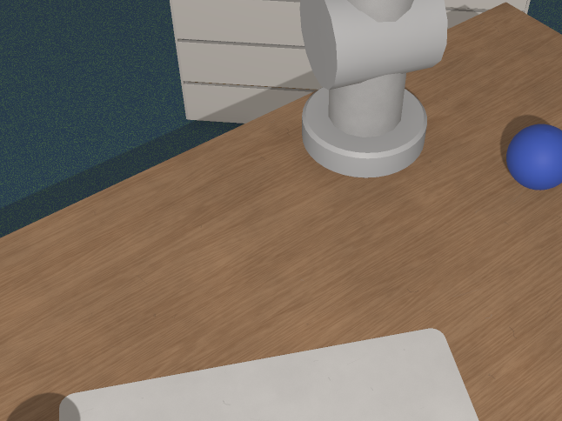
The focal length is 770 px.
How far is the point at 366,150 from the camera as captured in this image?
0.781 meters

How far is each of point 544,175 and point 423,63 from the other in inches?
6.36

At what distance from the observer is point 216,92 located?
218.4cm

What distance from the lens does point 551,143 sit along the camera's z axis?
74.0 cm

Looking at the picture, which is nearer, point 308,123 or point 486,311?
point 486,311

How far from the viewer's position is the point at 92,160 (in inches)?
85.41

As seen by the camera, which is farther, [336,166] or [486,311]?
[336,166]

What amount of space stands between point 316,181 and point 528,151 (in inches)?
8.43

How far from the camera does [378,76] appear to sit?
0.736 meters

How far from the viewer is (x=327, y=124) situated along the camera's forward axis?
0.810 meters

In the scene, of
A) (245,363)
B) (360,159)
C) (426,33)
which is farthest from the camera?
(360,159)

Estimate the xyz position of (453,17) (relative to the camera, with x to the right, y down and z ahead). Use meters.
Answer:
(0.432, -0.482, 1.918)

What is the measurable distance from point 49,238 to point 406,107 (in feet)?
1.287

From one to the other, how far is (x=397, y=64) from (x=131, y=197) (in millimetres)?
297

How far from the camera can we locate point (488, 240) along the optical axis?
0.741m

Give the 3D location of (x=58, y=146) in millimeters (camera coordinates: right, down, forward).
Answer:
(-630, -181, 2212)

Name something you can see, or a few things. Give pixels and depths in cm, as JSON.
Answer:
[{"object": "ball", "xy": [540, 157], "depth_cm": 74.0}]

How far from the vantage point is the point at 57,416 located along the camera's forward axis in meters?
0.624
